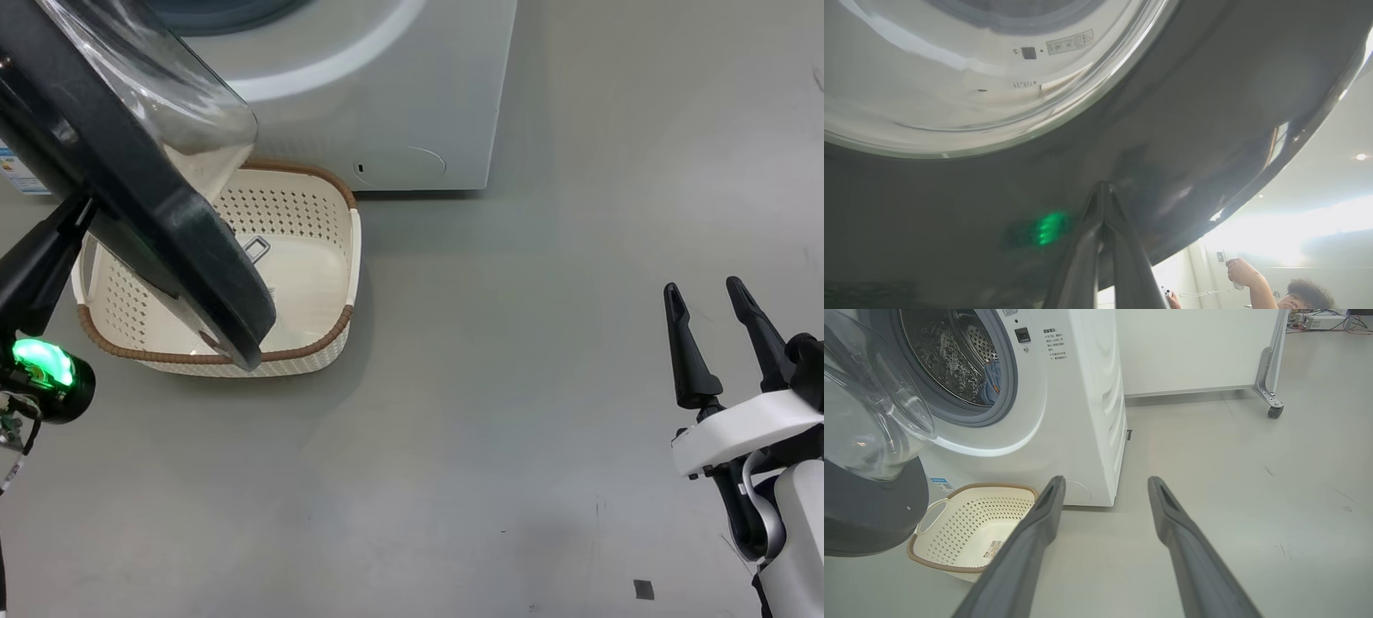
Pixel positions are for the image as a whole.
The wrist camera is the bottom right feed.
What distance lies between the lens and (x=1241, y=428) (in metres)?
0.831

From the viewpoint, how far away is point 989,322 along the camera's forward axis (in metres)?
0.347

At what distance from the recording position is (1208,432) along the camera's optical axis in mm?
843

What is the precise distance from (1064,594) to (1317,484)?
0.758 metres

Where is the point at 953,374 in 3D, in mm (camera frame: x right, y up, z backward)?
(-472, 340, -677)

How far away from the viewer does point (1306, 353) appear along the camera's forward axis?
1.297 m

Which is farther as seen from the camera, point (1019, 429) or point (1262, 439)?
point (1262, 439)

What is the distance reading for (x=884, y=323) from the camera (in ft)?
1.330

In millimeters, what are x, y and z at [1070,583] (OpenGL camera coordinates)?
(-65, -248, -496)

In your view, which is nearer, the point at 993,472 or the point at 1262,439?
the point at 993,472

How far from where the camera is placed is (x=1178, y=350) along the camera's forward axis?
873 millimetres

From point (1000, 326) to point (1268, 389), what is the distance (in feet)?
3.518

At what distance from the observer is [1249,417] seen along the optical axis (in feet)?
2.861

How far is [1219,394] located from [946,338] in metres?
1.174

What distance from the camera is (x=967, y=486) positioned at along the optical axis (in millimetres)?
590

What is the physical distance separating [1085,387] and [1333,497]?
71.3 cm

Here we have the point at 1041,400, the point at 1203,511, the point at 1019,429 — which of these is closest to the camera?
the point at 1041,400

